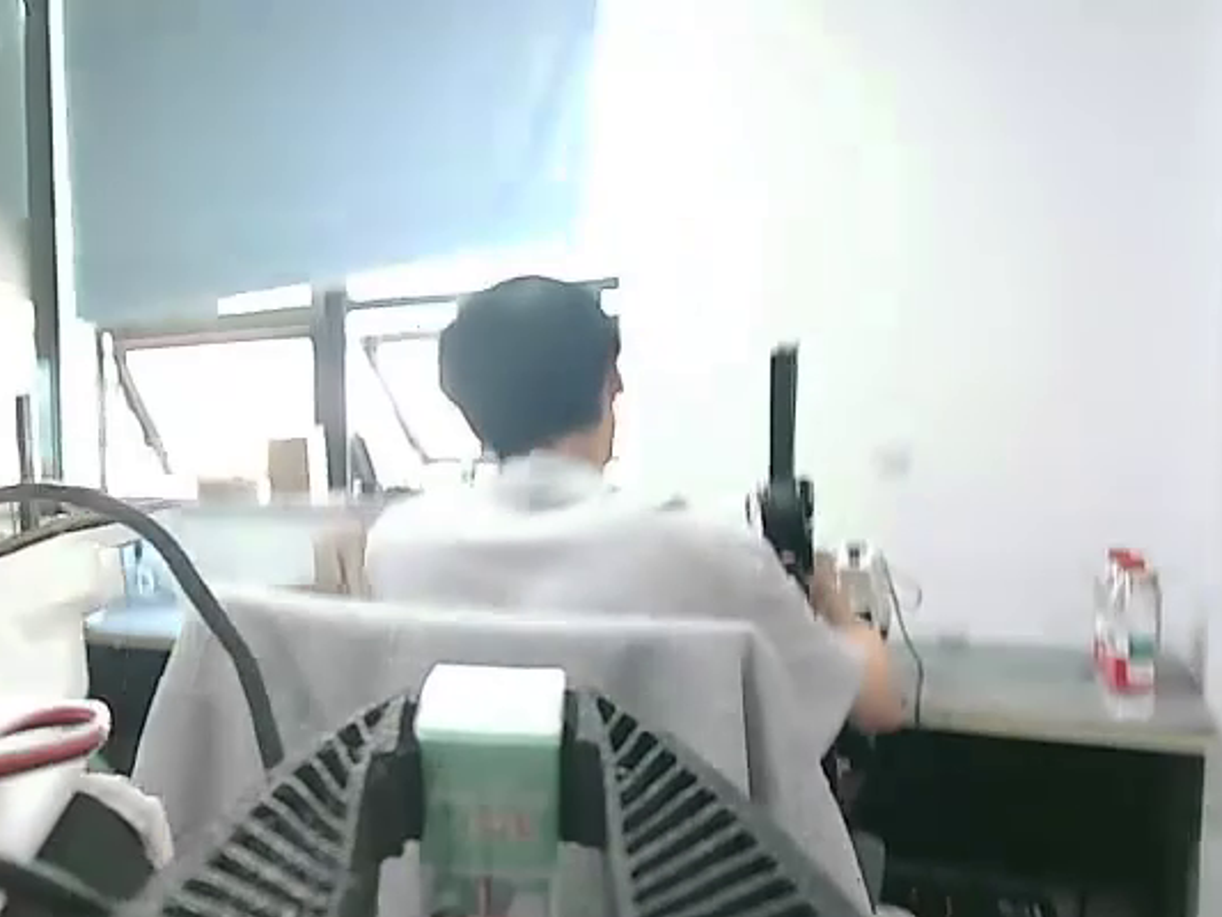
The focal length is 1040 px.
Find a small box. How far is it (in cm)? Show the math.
Position in the image: (487, 879)
Endpoints: (422, 880), (553, 883)
Size in pixels = √((553 - 422)² + (883 - 880)²) = 131 px
Real size ≈ 1.6 cm
Distance from the camera = focal length × real size / size in pixels = 1040 × 1.6 / 131 = 12.7 cm
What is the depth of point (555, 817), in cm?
12.5
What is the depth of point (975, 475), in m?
1.753
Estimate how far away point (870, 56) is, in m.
1.782
